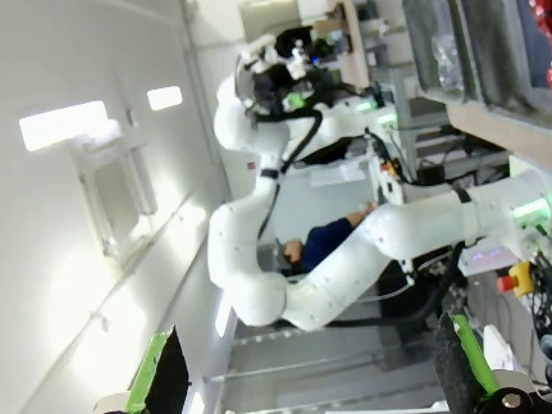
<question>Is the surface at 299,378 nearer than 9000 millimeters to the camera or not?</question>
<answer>yes</answer>
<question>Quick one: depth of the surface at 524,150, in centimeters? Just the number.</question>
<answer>68.6</answer>
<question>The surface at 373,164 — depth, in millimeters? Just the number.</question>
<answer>2993</answer>
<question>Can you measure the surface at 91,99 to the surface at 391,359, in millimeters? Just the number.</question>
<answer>3531</answer>
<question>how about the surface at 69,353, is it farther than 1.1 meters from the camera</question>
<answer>yes</answer>
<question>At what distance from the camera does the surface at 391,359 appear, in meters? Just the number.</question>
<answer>4.274</answer>
